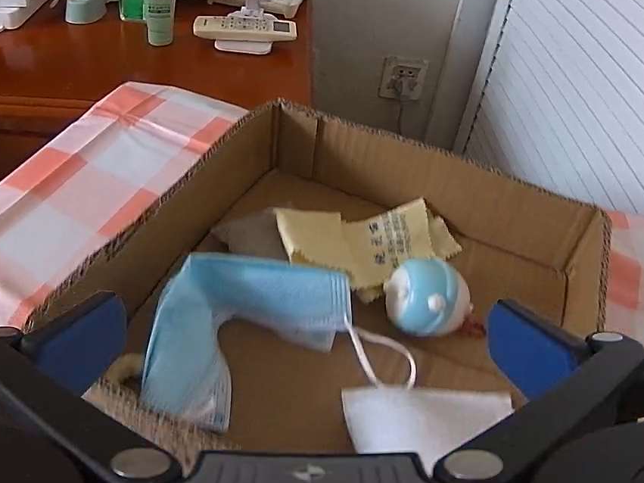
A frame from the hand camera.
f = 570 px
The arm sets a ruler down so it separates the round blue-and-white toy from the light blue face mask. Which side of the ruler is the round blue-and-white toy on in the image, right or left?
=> right
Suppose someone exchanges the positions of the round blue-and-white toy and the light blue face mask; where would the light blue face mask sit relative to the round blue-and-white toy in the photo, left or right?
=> right
